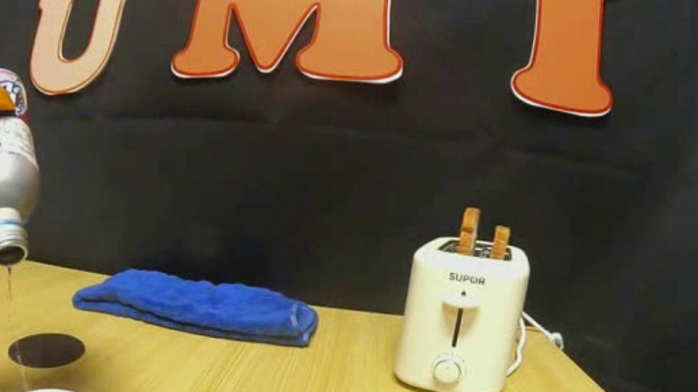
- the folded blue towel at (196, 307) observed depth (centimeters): 53.8
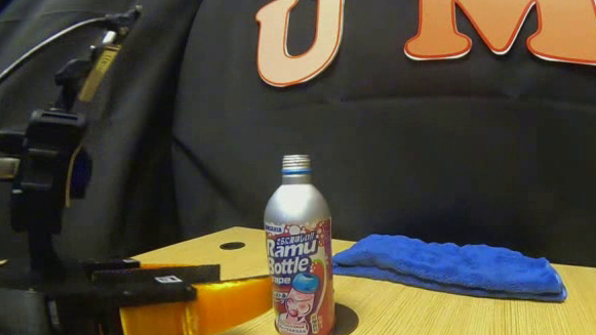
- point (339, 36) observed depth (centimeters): 63.6
